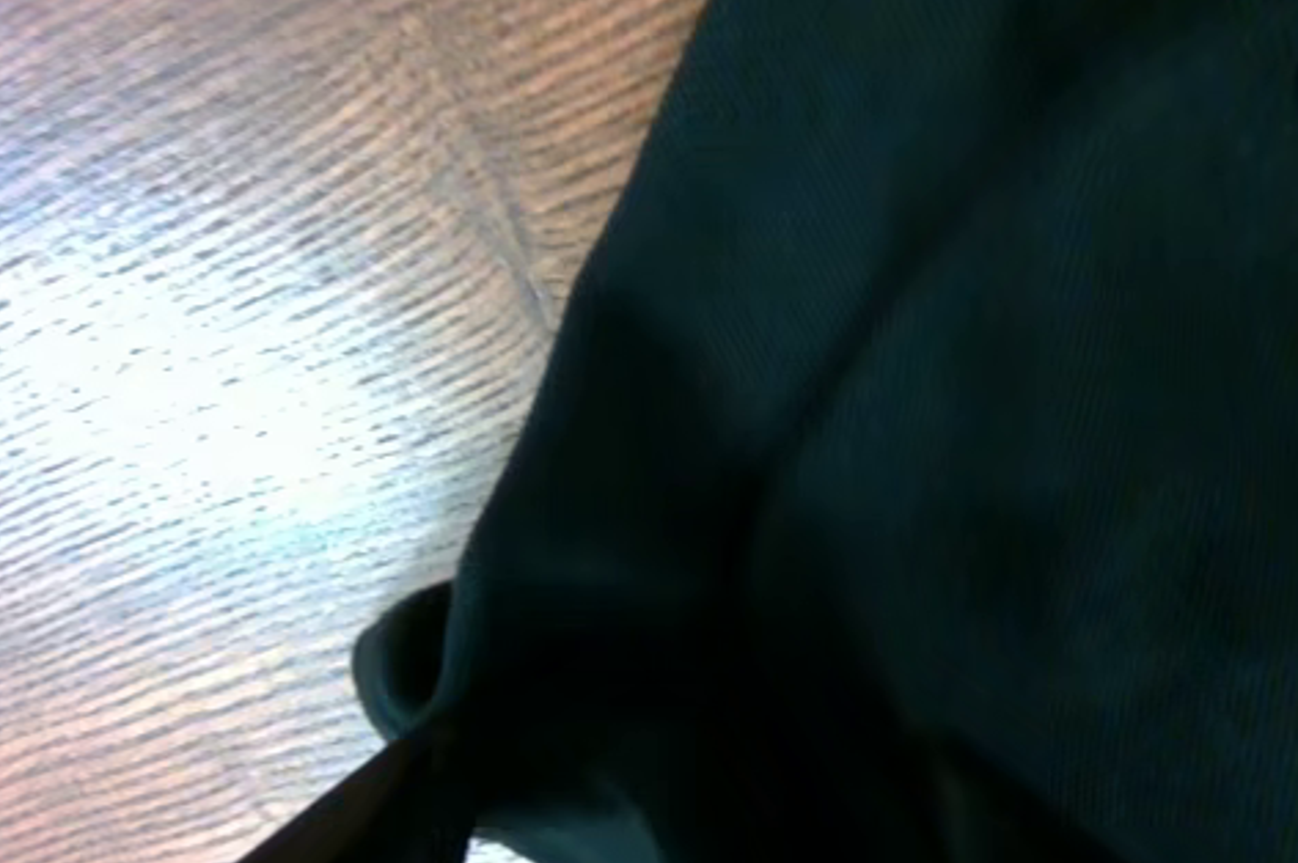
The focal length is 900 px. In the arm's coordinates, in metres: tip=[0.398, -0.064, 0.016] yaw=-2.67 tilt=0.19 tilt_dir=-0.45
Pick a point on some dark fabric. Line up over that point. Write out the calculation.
Dark fabric: at (1040, 479)
Spot straight below the gripper: (707, 655)
Error right in the picture: about 0.039 m
Error up in the picture: about 0.026 m
Picture right, in the arm's axes = (cos(yaw), sin(yaw)) = (cos(-2.67), sin(-2.67)) = (-0.891, -0.454)
Picture up, in the arm's axes = (-sin(yaw), cos(yaw)) = (0.454, -0.891)
Move = error right * picture right + error up * picture up = 0.039 * (-0.891, -0.454) + 0.026 * (0.454, -0.891) = (-0.023, -0.041) m
Target = tip + move = (0.398, -0.064) + (-0.023, -0.041) = (0.375, -0.105) m
Distance to move = sqrt((-0.023)^2 + (-0.041)^2) = 0.047 m
Lined up before moving (within 0.02 m)? 0.047 >= 0.02, so no
